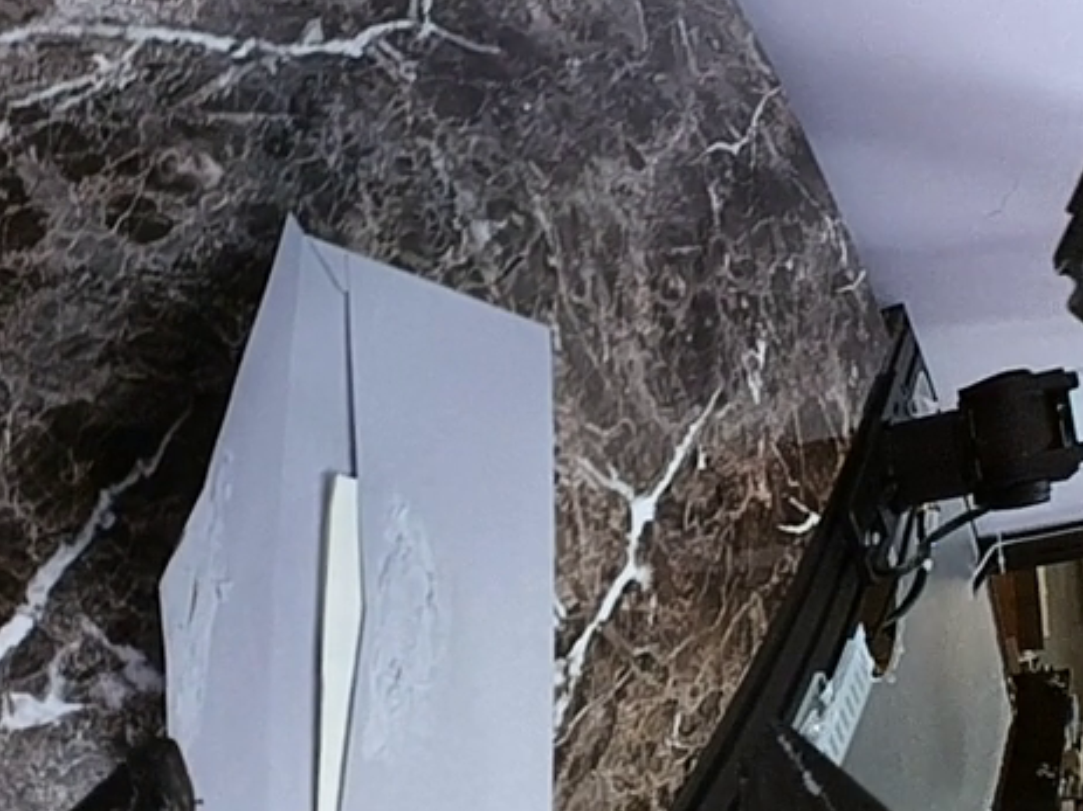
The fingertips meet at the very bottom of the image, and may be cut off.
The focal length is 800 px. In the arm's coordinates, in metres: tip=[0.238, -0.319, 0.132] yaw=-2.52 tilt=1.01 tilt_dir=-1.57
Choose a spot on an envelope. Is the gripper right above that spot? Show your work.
Envelope: pixel (361, 578)
Where the gripper would land: (143, 699)
Offset right in the picture ~ 0.065 m
Offset up in the picture ~ 0.036 m
Picture right, in the arm's axes = (cos(yaw), sin(yaw)) = (cos(-2.52), sin(-2.52)) = (-0.813, -0.582)
Picture up, in the arm's axes = (-sin(yaw), cos(yaw)) = (0.582, -0.813)
Move = offset right * picture right + offset up * picture up = 0.065 * (-0.813, -0.582) + 0.036 * (0.582, -0.813) = (-0.032, -0.067) m
Goal = tip + move = (0.238, -0.319) + (-0.032, -0.067) = (0.206, -0.386) m
Distance to move = sqrt((-0.032)**2 + (-0.067)**2) = 0.074 m
Lined up (within 0.02 m)? 0.074 >= 0.02, so no
